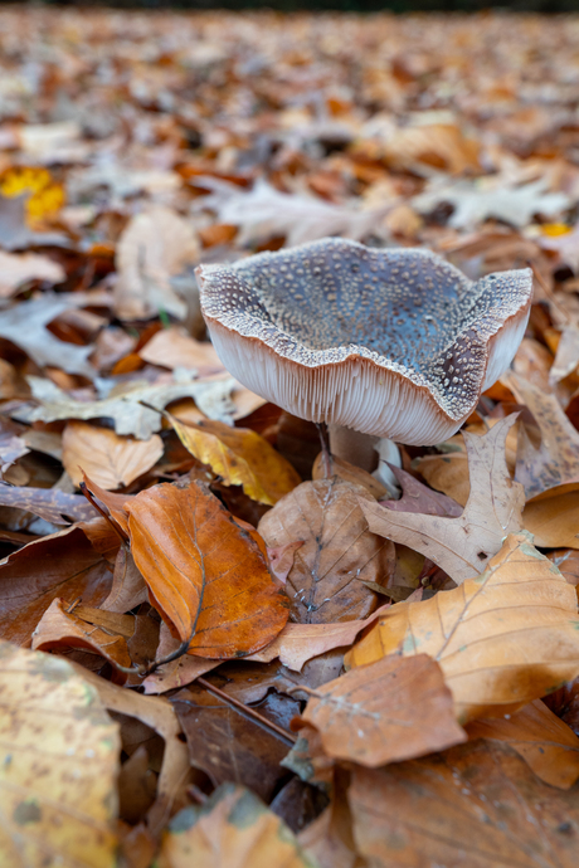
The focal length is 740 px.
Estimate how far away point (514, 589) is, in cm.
20.2
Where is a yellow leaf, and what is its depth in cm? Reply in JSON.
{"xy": [239, 458], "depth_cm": 27.1}
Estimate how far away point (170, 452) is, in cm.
29.1
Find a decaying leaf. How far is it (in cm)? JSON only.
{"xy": [129, 404], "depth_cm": 30.5}
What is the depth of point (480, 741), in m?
0.187
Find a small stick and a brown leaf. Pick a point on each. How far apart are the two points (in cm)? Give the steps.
Small stick: at (247, 711), depth ≈ 19.9 cm
Brown leaf: at (204, 571), depth ≈ 22.0 cm
Gap across the image ≈ 3.6 cm
Depth gap = 22.0 - 19.9 = 2.1 cm
Total distance = sqrt(gap across the image^2 + depth gap^2) = sqrt(3.6^2 + 2.1^2) = 4.2 cm
